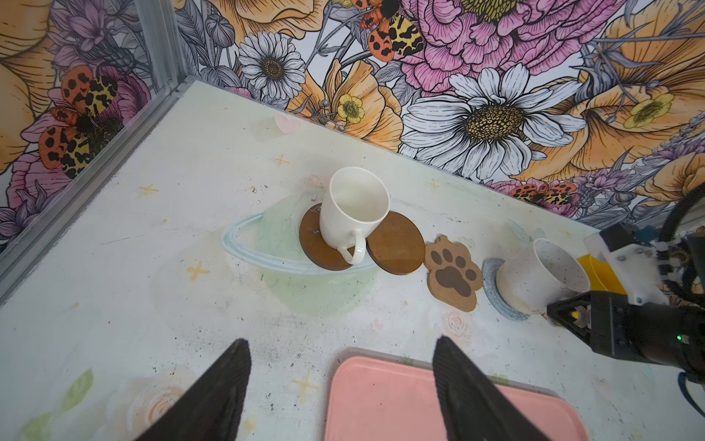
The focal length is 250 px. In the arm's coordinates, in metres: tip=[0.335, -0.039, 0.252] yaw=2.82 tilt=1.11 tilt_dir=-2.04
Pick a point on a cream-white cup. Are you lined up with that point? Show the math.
Cream-white cup: at (356, 199)
Spot straight below the gripper: (277, 387)
Gap right in the picture: about 0.074 m
Gap up in the picture: about 0.212 m
Picture right, in the arm's axes = (cos(yaw), sin(yaw)) = (cos(2.82), sin(2.82)) = (-0.949, 0.316)
Picture up, in the arm's axes = (-sin(yaw), cos(yaw)) = (-0.316, -0.949)
Move = gap right * picture right + gap up * picture up = 0.074 * (-0.949, 0.316) + 0.212 * (-0.316, -0.949) = (-0.137, -0.178) m
Target = tip + move = (0.335, -0.039) + (-0.137, -0.178) = (0.198, -0.217) m
Length of the move = sqrt((-0.137)^2 + (-0.178)^2) = 0.225 m
Lined up (within 0.02 m)? 0.225 >= 0.02, so no
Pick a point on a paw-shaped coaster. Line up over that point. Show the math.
Paw-shaped coaster: at (456, 274)
Spot straight below the gripper: (277, 387)
Gap right in the picture: about 0.281 m
Gap up in the picture: about 0.155 m
Picture right, in the arm's axes = (cos(yaw), sin(yaw)) = (cos(2.82), sin(2.82)) = (-0.949, 0.316)
Picture up, in the arm's axes = (-sin(yaw), cos(yaw)) = (-0.316, -0.949)
Move = gap right * picture right + gap up * picture up = 0.281 * (-0.949, 0.316) + 0.155 * (-0.316, -0.949) = (-0.316, -0.058) m
Target = tip + move = (0.335, -0.039) + (-0.316, -0.058) = (0.019, -0.097) m
Length of the move = sqrt((-0.316)^2 + (-0.058)^2) = 0.321 m
Lined up before the move (within 0.02 m)? 0.321 >= 0.02, so no
